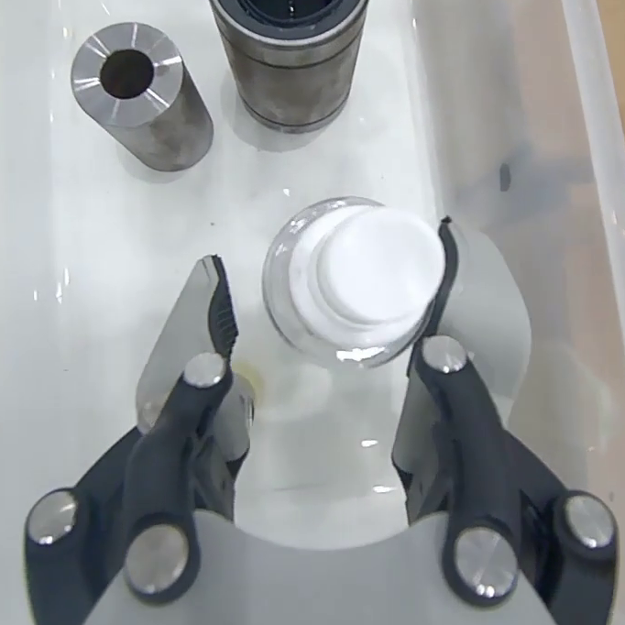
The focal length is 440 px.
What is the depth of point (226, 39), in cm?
14.5
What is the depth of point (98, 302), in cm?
18.9
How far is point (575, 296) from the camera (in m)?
0.118
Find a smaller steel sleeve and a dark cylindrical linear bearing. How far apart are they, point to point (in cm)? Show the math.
Smaller steel sleeve: pixel (142, 101), depth ~ 14.5 cm
Dark cylindrical linear bearing: pixel (288, 38), depth ~ 13.1 cm
Difference in the image plane ~ 5.2 cm
Depth difference = 14.5 - 13.1 = 1.4 cm
Total distance = sqrt(difference in the image plane**2 + depth difference**2) = sqrt(5.2**2 + 1.4**2) = 5.4 cm
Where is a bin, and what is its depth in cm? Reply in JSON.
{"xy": [595, 93], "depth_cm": 10.6}
